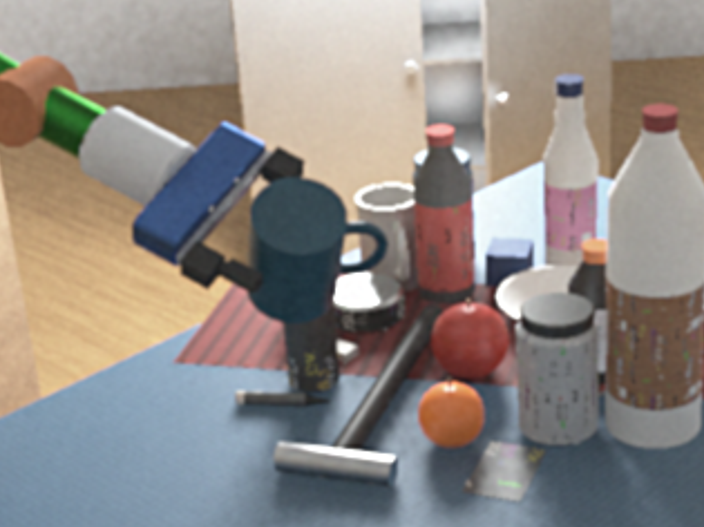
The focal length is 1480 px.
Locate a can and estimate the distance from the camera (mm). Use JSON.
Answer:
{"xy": [369, 304], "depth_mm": 1569}

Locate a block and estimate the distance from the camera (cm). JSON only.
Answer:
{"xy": [508, 260], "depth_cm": 164.5}

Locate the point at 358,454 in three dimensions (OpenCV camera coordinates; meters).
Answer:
(0.006, 0.171, 1.319)

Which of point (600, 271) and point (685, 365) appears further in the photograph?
point (600, 271)

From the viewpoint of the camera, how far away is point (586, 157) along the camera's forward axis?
5.269 feet

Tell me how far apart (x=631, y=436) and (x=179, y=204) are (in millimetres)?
489

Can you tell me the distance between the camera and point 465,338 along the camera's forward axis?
1440 mm

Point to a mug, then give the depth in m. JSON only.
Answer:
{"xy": [398, 228], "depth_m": 1.613}

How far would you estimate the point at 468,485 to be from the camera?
1.307m

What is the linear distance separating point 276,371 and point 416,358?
14.7 centimetres

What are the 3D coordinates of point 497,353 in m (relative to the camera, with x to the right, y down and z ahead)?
(0.144, 0.090, 1.450)

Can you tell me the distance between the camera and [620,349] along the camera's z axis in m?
1.319

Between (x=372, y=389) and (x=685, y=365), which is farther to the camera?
(x=372, y=389)

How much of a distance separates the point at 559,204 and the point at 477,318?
9.34 inches

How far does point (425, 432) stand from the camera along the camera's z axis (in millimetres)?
1353

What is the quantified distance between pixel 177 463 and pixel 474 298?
0.426 m

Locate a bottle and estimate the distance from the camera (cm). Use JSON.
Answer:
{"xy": [568, 179], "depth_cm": 160.9}

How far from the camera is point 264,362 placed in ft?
5.058

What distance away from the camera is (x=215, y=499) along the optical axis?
1319 millimetres

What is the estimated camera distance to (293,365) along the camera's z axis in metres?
1.466
